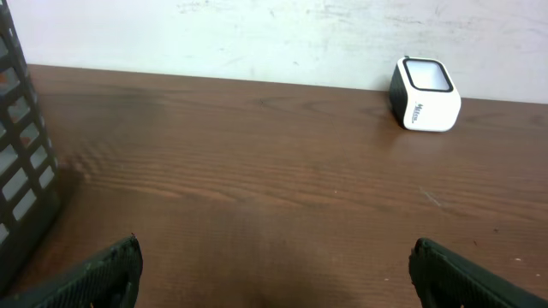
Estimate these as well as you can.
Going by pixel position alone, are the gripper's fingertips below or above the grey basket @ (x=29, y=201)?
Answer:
below
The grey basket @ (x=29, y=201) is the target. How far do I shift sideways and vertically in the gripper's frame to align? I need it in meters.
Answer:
left: 0.232 meters, down: 0.081 meters
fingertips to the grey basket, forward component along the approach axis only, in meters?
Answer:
0.141 meters
